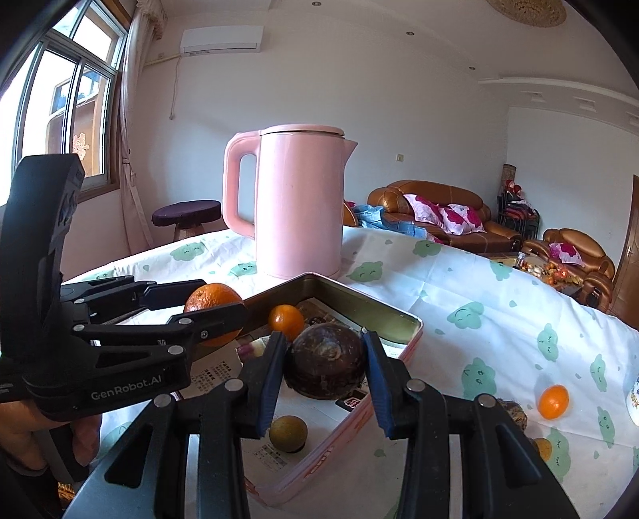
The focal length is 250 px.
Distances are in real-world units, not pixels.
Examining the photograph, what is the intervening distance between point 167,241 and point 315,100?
201.6 centimetres

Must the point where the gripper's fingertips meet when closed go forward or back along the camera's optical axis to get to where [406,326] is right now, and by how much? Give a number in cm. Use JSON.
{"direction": "forward", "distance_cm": 9.9}

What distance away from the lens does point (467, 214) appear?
8.323 feet

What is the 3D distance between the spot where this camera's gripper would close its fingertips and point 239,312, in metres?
0.06

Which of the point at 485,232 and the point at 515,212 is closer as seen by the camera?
the point at 485,232

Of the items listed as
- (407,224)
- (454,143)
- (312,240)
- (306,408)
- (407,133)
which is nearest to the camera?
(306,408)

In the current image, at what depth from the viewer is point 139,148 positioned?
1.61m

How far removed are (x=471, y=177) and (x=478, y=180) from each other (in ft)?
0.67

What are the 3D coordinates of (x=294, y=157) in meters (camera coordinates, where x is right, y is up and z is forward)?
(-0.036, 0.150, 0.285)

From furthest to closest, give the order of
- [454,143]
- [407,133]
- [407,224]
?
[454,143], [407,133], [407,224]

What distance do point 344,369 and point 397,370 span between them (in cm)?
2.3

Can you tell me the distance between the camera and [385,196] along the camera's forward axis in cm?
242.6

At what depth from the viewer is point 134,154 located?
1.61 metres

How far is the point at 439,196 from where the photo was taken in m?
2.64

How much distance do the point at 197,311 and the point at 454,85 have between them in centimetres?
403.5

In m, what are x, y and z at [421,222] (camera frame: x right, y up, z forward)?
(0.905, 0.475, 2.075)

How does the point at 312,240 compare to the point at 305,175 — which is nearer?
the point at 305,175

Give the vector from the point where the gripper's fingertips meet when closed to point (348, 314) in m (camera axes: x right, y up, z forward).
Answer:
(0.029, -0.010, 0.153)

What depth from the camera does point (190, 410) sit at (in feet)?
0.21

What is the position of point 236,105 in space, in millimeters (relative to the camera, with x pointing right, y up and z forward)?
(-814, 1604, 1809)

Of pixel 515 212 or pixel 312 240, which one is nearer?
pixel 312 240

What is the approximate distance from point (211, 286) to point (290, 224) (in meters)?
0.18

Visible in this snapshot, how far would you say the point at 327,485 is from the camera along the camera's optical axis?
0.12 metres

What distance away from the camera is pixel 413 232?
149.9 centimetres

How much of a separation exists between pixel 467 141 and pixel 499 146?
98.2cm

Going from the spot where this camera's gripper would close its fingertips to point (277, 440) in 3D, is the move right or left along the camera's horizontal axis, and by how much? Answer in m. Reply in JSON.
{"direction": "left", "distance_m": 0.031}

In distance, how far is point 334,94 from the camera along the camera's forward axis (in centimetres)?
205.5
